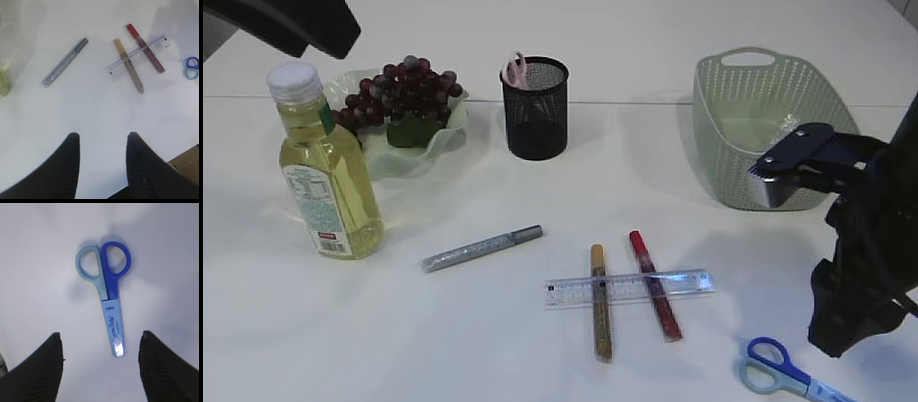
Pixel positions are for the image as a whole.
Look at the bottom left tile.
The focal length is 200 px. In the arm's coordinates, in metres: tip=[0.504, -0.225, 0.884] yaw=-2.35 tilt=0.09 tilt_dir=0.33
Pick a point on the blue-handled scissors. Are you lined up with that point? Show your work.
Blue-handled scissors: pixel (108, 291)
Spot straight below the gripper: (104, 287)
Error right in the image ~ 0.004 m
Error up in the image ~ -0.004 m
Image right, in the arm's axes = (cos(yaw), sin(yaw)) = (cos(-2.35), sin(-2.35)) = (-0.703, -0.711)
Image up, in the arm's axes = (-sin(yaw), cos(yaw)) = (0.711, -0.703)
Move = error right * image right + error up * image up = 0.004 * (-0.703, -0.711) + (-0.004) * (0.711, -0.703) = (-0.006, 0.000) m
New position = tip + move = (0.504, -0.225) + (-0.006, 0.000) = (0.498, -0.225) m
Distance to move = sqrt((-0.006)**2 + 0.000**2) = 0.006 m
Lined up (within 0.02 m)? 0.006 < 0.02, so yes
